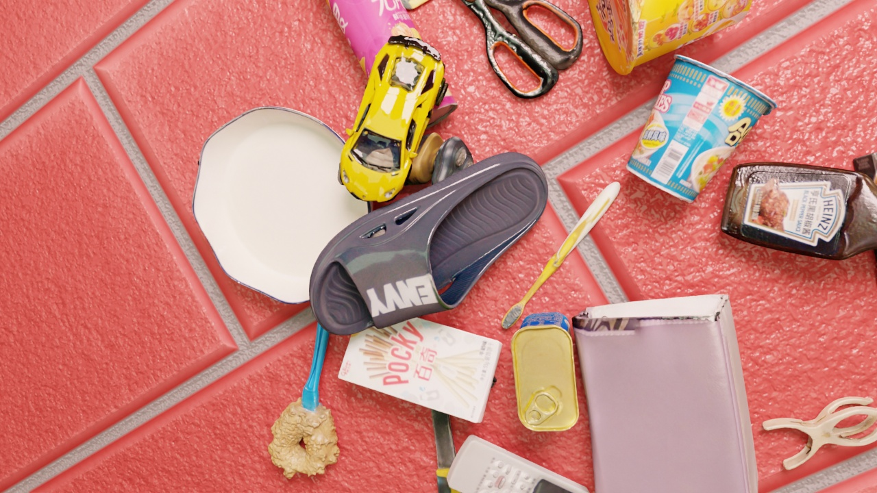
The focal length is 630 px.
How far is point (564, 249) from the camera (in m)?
0.637
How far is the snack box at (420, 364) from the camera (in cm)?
65.2
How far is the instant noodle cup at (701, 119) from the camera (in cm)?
57.5
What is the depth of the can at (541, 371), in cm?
62.6
